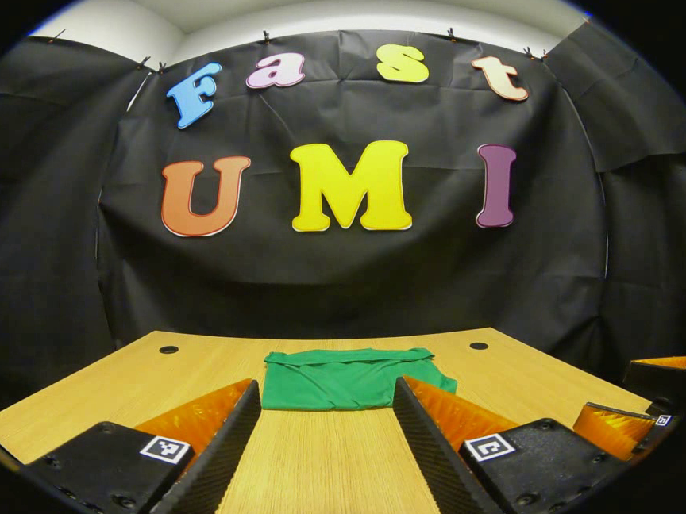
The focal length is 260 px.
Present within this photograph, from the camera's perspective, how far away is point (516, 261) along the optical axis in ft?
2.44

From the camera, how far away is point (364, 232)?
757 mm

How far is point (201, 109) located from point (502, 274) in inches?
50.05

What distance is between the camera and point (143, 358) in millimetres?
461

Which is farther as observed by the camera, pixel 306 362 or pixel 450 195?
pixel 450 195

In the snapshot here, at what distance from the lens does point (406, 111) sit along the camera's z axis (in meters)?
0.71

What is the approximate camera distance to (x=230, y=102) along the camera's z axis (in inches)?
27.36

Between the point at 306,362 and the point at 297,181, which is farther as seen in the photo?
the point at 297,181

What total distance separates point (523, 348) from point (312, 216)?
2.603ft

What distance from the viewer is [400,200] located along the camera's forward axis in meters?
0.74

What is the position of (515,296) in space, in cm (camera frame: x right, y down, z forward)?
(61.9, 15.0, 74.9)

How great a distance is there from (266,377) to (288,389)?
0.07m

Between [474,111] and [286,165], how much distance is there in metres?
0.75

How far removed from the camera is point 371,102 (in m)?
0.70

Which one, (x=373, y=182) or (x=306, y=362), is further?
(x=373, y=182)

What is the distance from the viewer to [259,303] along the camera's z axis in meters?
0.74

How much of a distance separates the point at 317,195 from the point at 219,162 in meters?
0.35

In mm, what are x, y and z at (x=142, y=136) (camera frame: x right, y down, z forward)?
(-756, -549, 645)

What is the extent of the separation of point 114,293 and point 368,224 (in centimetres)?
96.1

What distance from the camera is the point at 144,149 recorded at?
65.1cm

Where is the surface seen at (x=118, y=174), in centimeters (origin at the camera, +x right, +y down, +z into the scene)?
(-83.4, -37.0, 63.3)
